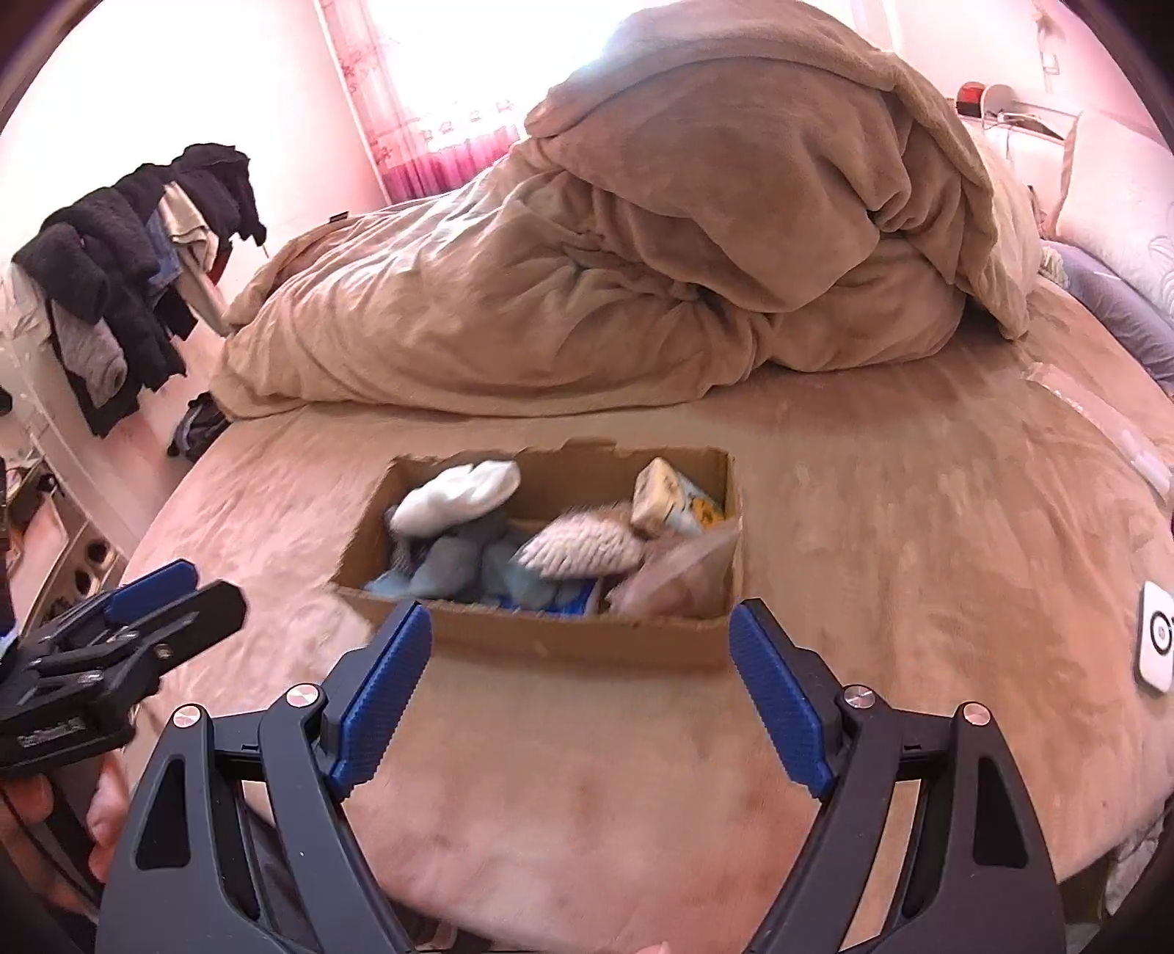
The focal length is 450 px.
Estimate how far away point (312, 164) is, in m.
1.782
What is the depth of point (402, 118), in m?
1.968
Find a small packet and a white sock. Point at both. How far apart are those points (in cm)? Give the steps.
Small packet: at (666, 501), depth ≈ 26.0 cm
White sock: at (467, 492), depth ≈ 27.6 cm
Gap in the image plane ≈ 12.1 cm
Depth gap = 27.6 - 26.0 = 1.6 cm
Total distance = sqrt(gap in the image plane^2 + depth gap^2) = sqrt(12.1^2 + 1.6^2) = 12.2 cm
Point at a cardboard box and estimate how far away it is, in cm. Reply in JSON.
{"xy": [585, 472], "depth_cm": 31.0}
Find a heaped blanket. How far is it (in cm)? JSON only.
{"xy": [748, 187], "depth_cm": 24.5}
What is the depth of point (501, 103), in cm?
189.3
